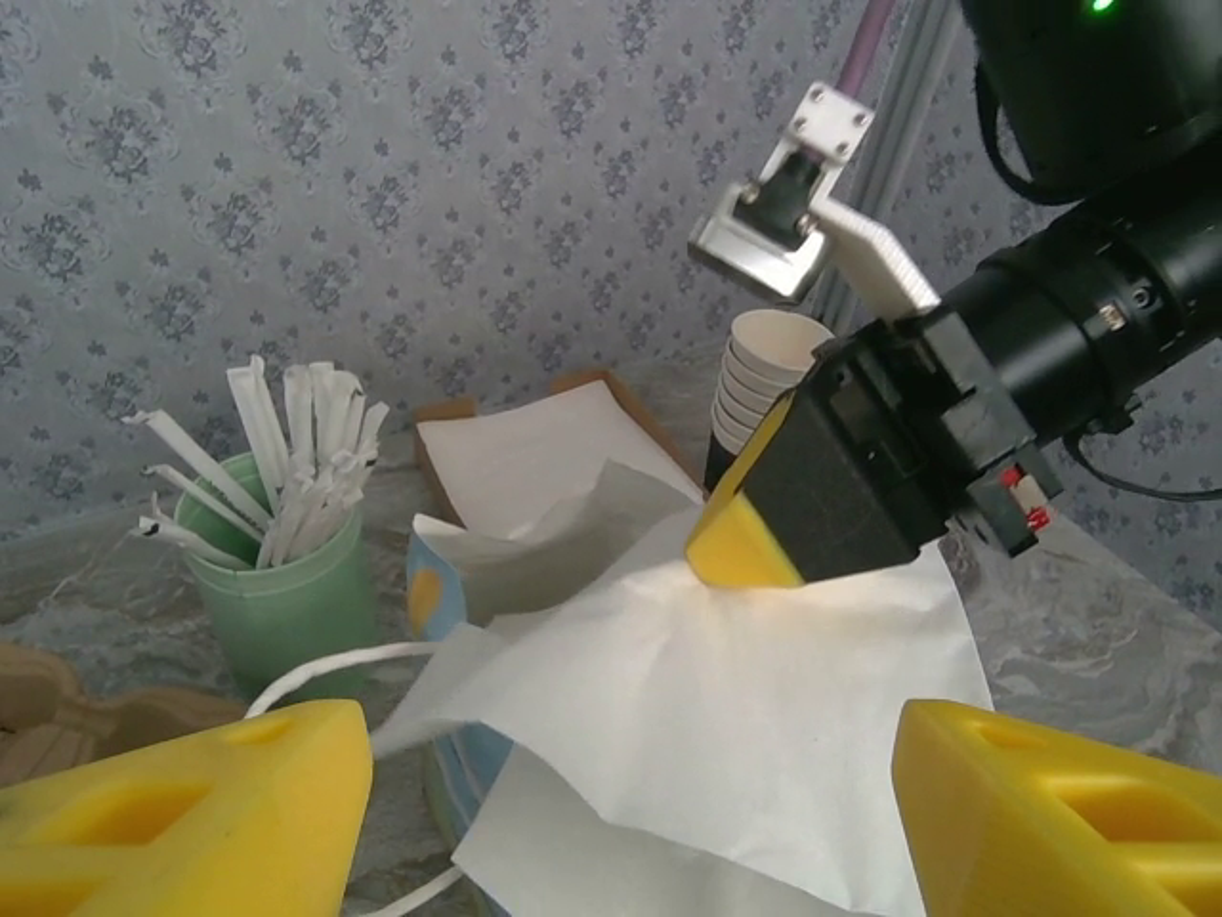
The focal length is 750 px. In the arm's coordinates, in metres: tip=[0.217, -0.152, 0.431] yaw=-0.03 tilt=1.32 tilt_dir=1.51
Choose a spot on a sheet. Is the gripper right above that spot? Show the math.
Sheet: pixel (764, 707)
Going straight down, the gripper lands: below the picture
Offset right in the picture ≈ 0.049 m
Offset up in the picture ≈ 0.067 m
Picture right, in the arm's axes = (cos(yaw), sin(yaw)) = (cos(-0.03), sin(-0.03)) = (1.000, -0.030)
Picture up, in the arm's axes = (-sin(yaw), cos(yaw)) = (0.030, 1.000)
Move = offset right × picture right + offset up × picture up = 0.049 × (1.000, -0.030) + 0.067 × (0.030, 1.000) = (0.051, 0.066) m
Target = tip + move = (0.217, -0.152) + (0.051, 0.066) = (0.268, -0.086) m
Distance to move = √(0.051² + 0.066²) = 0.083 m
Lined up (within 0.02 m)? 0.083 ≥ 0.02, so no
